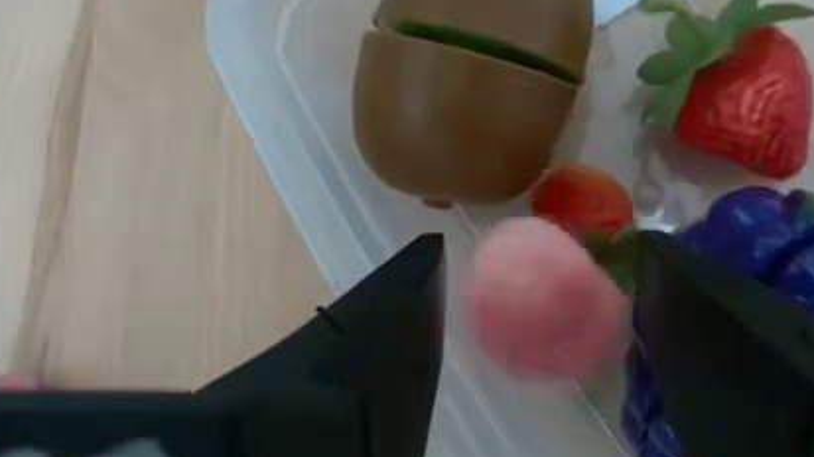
Q: Looking through the back of a transparency of this image, is the brown kiwi at pixel (474, 48) on the left or right of the strawberry at pixel (742, 97)? Format: JSON
A: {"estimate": "right"}
Q: In standard image pixel coordinates, would the check x(the small red fruit at pixel (584, 201)) > x(the strawberry at pixel (742, 97)) pass? Format: JSON
A: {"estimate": "no"}
Q: If you rotated this photo by 180 degrees, would the brown kiwi at pixel (474, 48) be the higher of the two, compared with the pink round fruit at pixel (546, 298)? Format: JSON
A: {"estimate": "no"}
Q: After a quarter turn to the right, which edge would the small red fruit at pixel (584, 201) be closer to, the top or bottom? Format: JSON
A: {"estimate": "bottom"}
